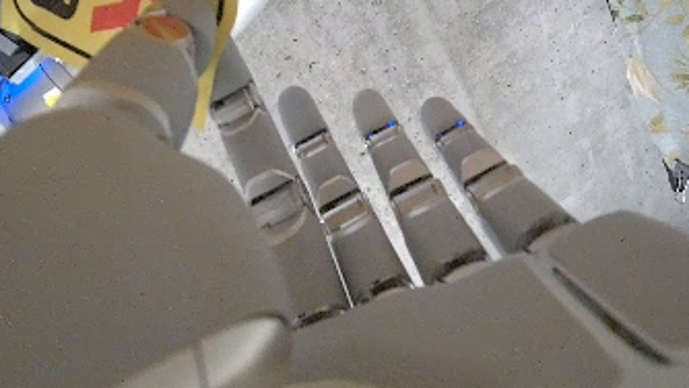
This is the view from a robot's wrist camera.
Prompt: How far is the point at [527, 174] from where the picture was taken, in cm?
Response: 97.4

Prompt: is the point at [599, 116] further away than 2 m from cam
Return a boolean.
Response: False

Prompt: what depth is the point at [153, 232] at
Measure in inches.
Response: 2.1

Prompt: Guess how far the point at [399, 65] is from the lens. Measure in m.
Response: 0.807

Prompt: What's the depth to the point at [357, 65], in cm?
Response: 78.4

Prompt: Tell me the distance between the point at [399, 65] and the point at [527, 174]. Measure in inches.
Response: 14.7

